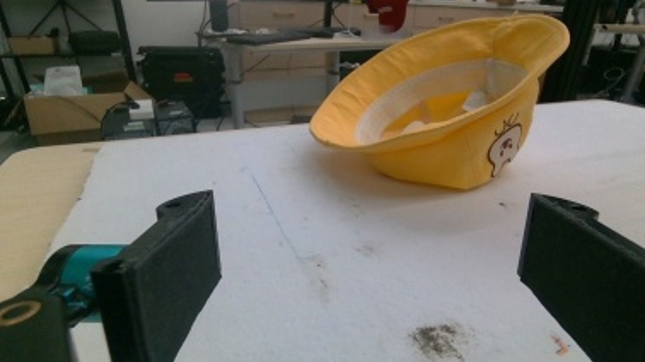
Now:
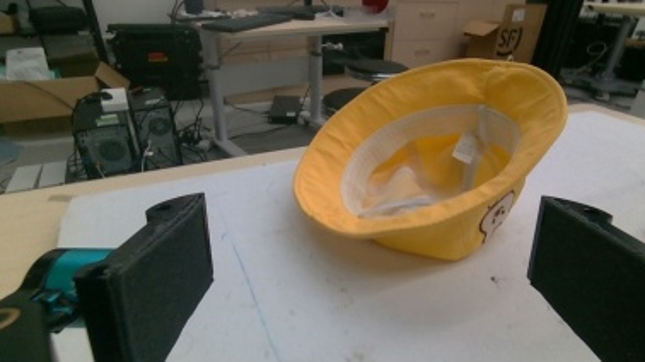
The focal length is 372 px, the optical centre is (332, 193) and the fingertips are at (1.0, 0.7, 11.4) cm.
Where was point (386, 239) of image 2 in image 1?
[397, 169]
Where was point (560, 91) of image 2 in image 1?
[563, 29]
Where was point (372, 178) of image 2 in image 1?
[385, 134]
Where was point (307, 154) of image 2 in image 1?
[324, 106]
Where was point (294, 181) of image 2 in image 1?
[311, 125]
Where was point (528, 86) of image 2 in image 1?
[533, 31]
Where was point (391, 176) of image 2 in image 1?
[402, 130]
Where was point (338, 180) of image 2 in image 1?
[353, 128]
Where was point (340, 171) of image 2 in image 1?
[354, 122]
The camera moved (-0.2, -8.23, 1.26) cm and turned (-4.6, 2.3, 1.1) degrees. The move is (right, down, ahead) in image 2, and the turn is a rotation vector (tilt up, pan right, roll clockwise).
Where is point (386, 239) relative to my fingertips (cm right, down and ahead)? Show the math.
Match in image 1: (397, 169)
Lens distortion: small
Corrected for the turn = (397, 169) rotated by (4.6, -2.3, -1.1) degrees = (381, 138)
Disparity in y = 138 − 239 = -101 px
Pixels from centre = 138 − 193 = -55 px
Depth = (focal length × move down − pixels from centre × move ahead) / disparity = (372 × (-8.23) − (-55) × 1.26) / (-101) = (-3061.56 − (-69.3)) / (-101) = -2992.26 / (-101) = 29.6 cm
Right of the camera = (x − centre x) × depth / focal length = (386 − 332) × 29.6 / 372 = 4.3 cm
Down from the camera = (y − centre y) × depth / focal length = (239 − 193) × 29.6 / 372 = 3.7 cm
Offset = (right, down, depth) − fingertips = (4.3, 3.7, 29.6) − (1.0, 0.7, 11.4) = (3.3, 3.0, 18.2) cm
Between the fingers? no
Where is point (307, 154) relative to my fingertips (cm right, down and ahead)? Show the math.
Match in image 1: (324, 106)
Lens distortion: small
Corrected for the turn = (324, 106) rotated by (4.6, -2.3, -1.1) degrees = (307, 74)
Disparity in y = 74 − 154 = -80 px
Pixels from centre = 74 − 193 = -119 px
Depth = (focal length × move down − pixels from centre × move ahead) / disparity = (372 × (-8.23) − (-119) × 1.26) / (-80) = (-3061.56 − (-149.94)) / (-80) = -2911.62 / (-80) = 36.4 cm
Right of the camera = (x − centre x) × depth / focal length = (307 − 332) × 36.4 / 372 = -2.4 cm
Down from the camera = (y − centre y) × depth / focal length = (154 − 193) × 36.4 / 372 = -3.8 cm
Offset = (right, down, depth) − fingertips = (-2.4, -3.8, 36.4) − (1.0, 0.7, 11.4) = (-3.4, -4.5, 25.0) cm
Between the fingers? no
